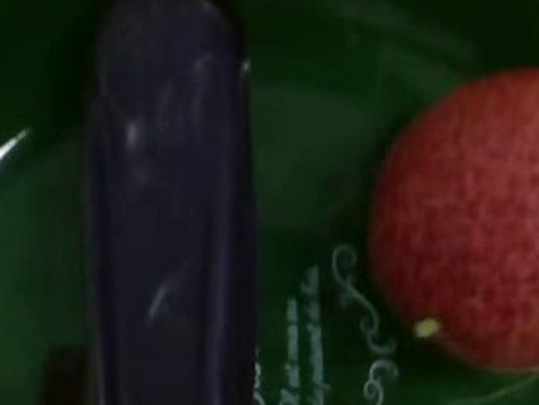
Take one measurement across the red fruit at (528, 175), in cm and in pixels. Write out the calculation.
True size ~ 5.8 cm
Edge pixels: (528, 69), (528, 367)
Size in pixels = 367 - 69 = 298 px
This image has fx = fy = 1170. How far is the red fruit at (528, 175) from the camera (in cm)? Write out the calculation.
Distance = focal length * true size / size in pixels = 1170 * 5.8 / 298 = 22.8 cm
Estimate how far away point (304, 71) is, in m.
0.28
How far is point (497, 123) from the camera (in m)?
0.22
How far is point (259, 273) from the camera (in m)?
0.27
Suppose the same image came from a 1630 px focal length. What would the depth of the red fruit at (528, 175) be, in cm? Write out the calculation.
Distance = focal length * true size / size in pixels = 1630 * 5.8 / 298 = 31.7 cm
